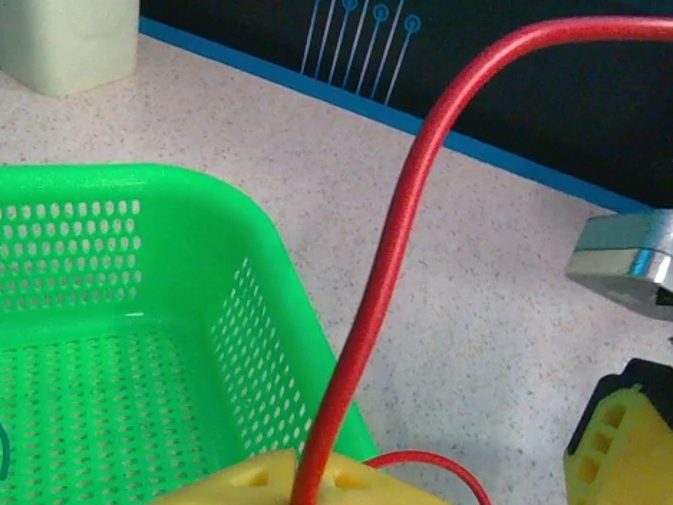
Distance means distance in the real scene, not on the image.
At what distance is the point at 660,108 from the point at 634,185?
3.49 inches

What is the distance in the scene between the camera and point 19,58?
505 mm

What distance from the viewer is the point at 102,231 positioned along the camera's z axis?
312mm

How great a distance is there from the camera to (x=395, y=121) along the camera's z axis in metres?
0.655

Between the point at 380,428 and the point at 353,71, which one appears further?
the point at 353,71

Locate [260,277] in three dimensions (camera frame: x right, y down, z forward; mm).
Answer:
(-39, 13, 285)

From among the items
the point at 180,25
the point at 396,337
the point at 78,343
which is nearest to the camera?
the point at 78,343

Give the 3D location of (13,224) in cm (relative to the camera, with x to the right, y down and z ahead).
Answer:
(-17.5, -1.5, 28.9)

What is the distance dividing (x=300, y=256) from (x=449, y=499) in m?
0.206

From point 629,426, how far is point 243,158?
1.288ft

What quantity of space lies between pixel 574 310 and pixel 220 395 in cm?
30.6

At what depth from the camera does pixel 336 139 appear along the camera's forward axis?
0.581 m

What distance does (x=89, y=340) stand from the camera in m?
0.330

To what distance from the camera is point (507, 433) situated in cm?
36.0

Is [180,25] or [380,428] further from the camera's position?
[180,25]

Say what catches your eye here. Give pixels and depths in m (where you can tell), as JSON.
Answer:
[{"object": "green basket", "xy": [52, 225], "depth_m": 0.300}, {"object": "red cable", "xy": [388, 268]}]

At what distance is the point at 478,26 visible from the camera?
0.603 m

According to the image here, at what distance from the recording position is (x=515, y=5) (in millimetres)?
581
